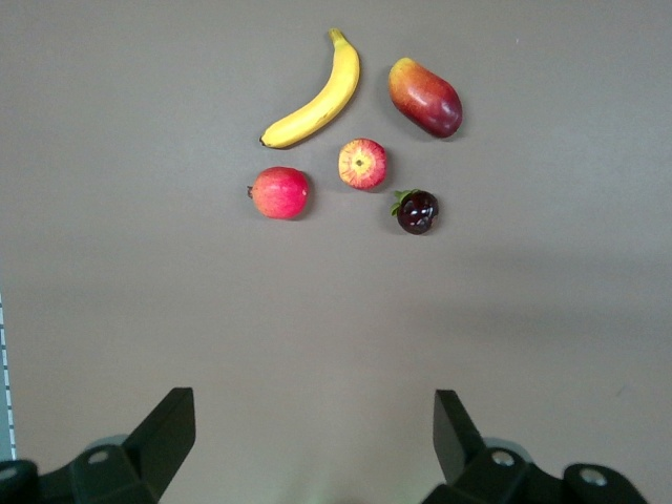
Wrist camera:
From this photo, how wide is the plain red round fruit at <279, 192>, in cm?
I'd estimate 7.9 centimeters.
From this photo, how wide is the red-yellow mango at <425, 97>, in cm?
I'd estimate 6.5 centimeters.
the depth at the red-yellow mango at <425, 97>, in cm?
The red-yellow mango at <425, 97> sits about 52.3 centimeters away.
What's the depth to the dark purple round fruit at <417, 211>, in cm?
Depth: 55.1 centimeters.
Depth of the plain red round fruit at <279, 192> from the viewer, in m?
The camera is 0.558 meters from the plain red round fruit at <279, 192>.
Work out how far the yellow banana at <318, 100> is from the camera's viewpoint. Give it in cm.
I'd estimate 56.6 centimeters.
